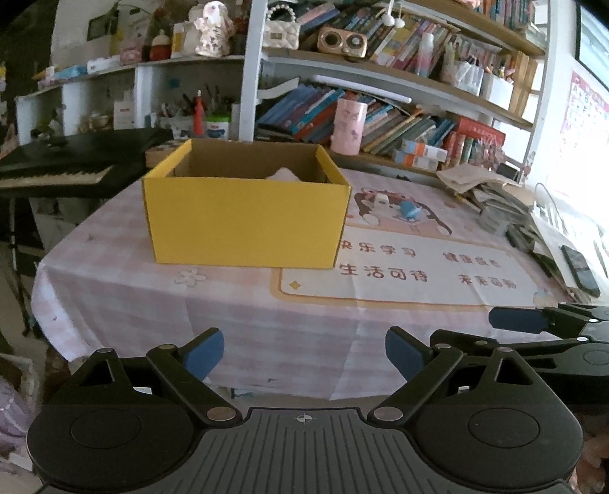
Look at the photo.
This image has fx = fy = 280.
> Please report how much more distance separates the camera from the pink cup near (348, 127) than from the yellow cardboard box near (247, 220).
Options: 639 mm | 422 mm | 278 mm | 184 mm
422 mm
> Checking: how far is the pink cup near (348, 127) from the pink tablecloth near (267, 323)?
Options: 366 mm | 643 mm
643 mm
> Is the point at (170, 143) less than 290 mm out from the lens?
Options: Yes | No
No
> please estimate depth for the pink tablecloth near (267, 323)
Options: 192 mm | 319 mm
319 mm
